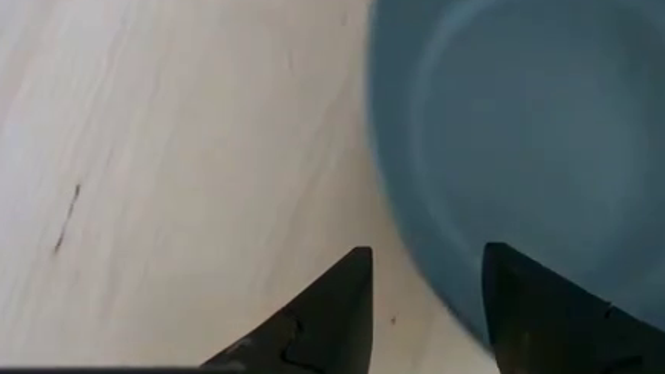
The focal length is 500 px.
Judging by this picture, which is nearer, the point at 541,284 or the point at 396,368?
the point at 541,284

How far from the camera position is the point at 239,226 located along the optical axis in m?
0.154

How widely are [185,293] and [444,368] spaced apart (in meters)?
0.083

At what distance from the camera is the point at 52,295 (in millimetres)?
147

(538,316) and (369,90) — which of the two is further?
(369,90)

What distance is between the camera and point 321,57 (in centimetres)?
16.2

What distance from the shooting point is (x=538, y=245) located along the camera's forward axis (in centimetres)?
15.6

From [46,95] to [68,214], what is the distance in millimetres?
36

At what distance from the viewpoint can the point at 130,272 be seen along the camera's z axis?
150 mm

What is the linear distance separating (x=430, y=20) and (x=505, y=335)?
10.6cm

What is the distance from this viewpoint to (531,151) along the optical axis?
0.158 meters

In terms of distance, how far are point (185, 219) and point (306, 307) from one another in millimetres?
88

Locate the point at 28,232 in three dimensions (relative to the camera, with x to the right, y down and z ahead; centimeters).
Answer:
(-8.6, 1.3, 14.9)

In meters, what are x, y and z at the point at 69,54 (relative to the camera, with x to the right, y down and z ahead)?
(-0.079, -0.040, 0.155)

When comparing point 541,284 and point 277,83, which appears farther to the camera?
point 277,83

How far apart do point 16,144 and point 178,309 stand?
0.067 metres

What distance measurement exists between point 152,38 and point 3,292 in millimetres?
84

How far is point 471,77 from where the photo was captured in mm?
159

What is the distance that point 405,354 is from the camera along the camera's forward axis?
0.154 m

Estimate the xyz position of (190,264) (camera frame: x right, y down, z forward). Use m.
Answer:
(-0.042, 0.023, 0.151)

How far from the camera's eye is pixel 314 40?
0.162 meters
